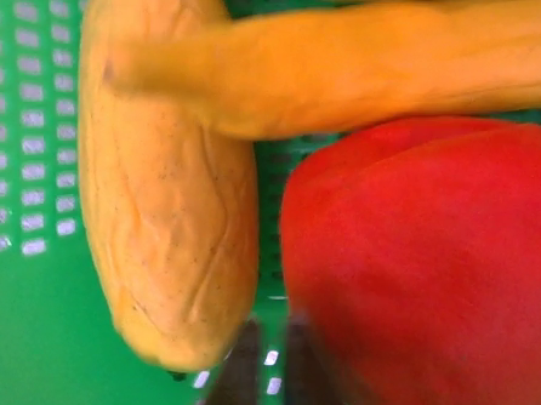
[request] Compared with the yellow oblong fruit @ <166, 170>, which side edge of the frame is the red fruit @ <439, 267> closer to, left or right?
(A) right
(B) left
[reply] A
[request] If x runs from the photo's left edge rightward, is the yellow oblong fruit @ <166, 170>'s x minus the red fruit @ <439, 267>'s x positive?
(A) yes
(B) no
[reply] B
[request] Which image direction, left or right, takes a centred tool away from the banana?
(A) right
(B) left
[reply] B
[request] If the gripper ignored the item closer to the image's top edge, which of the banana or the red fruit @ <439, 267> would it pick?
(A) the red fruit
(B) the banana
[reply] A
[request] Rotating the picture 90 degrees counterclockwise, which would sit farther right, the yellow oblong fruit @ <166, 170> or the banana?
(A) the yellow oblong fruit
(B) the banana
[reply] A
